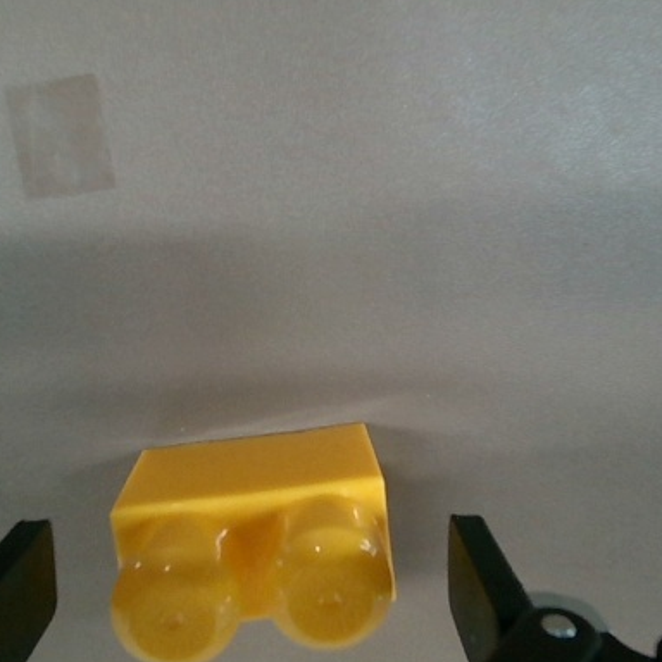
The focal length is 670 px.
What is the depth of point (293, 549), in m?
0.140
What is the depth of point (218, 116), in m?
0.173
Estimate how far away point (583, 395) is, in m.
0.187
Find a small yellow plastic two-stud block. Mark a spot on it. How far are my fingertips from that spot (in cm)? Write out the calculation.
Where the fingertips would meet: at (254, 530), depth ≈ 16.4 cm
Small yellow plastic two-stud block: at (247, 528), depth ≈ 15.1 cm
Ahead = object depth − fingertip depth = 15.1 − 16.4 = -1.3 cm
Right of the fingertips ≈ -0.1 cm
Down from the fingertips ≈ -0.5 cm
Straight-line distance = √(ahead² + right² + down²) = √((-1.3)² + (-0.1)² + (-0.5)²) = 1.4 cm
